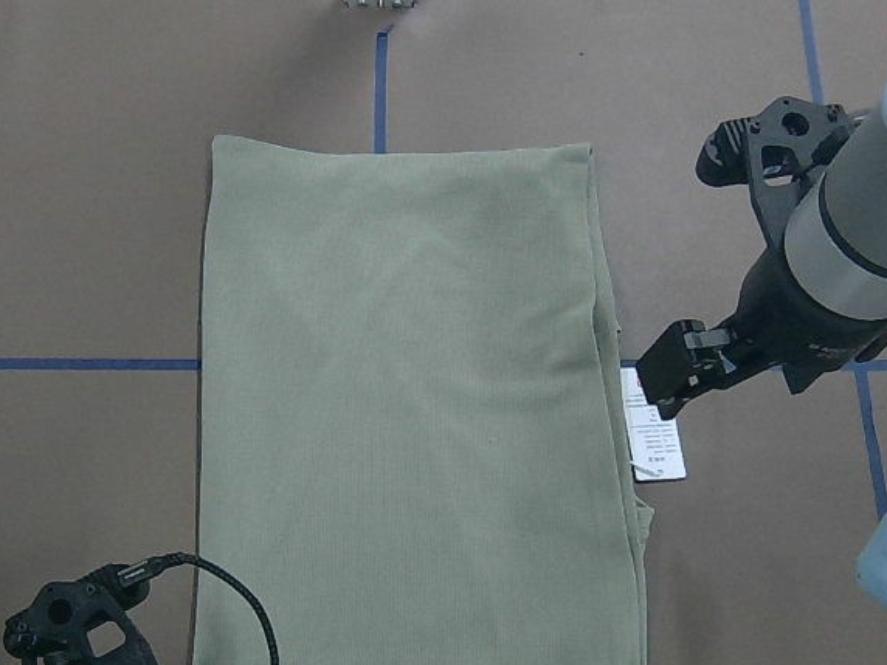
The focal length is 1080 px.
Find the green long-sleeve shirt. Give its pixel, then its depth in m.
(422, 527), 0.850 m
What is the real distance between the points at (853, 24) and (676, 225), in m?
0.295
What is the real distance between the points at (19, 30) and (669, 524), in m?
0.750
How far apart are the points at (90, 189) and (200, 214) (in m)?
0.109
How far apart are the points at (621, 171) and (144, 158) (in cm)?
42.8
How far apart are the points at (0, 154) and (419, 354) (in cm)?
42.5
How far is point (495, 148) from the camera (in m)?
0.980
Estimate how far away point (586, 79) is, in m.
1.014
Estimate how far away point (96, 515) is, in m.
0.854
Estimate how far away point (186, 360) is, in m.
0.900
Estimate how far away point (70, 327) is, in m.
0.911
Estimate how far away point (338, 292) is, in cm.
92.5
